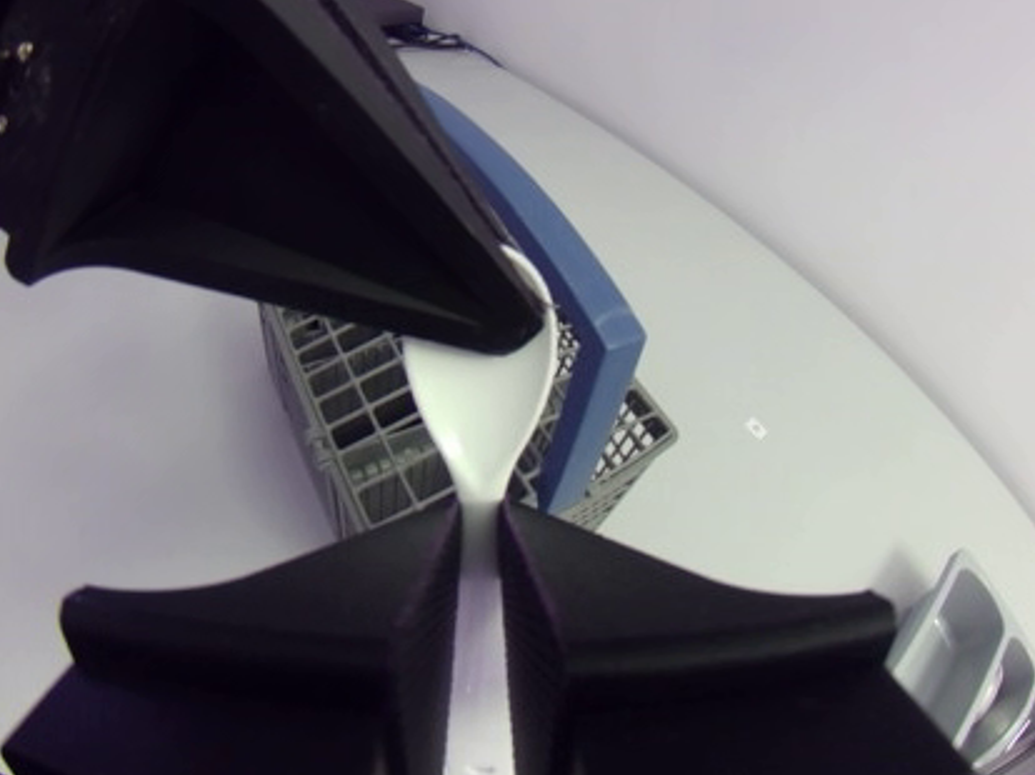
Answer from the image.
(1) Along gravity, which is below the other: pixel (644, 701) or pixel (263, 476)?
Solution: pixel (263, 476)
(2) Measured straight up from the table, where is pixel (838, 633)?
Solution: 0.278 m
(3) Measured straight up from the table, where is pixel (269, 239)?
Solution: 0.259 m
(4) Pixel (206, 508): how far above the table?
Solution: 0.000 m
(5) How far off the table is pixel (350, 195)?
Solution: 0.268 m
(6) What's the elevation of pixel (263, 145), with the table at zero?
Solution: 0.273 m
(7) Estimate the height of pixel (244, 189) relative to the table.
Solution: 0.267 m
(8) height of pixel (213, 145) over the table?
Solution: 0.273 m
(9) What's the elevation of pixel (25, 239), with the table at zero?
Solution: 0.273 m
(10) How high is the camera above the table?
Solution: 0.313 m
